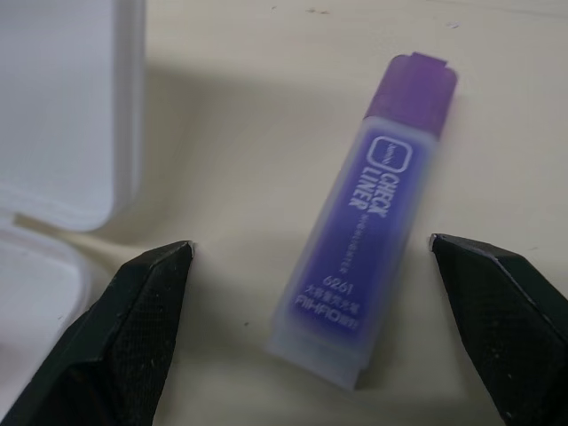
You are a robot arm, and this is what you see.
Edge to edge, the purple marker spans 2.4 cm.
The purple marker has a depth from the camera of 8.7 cm.
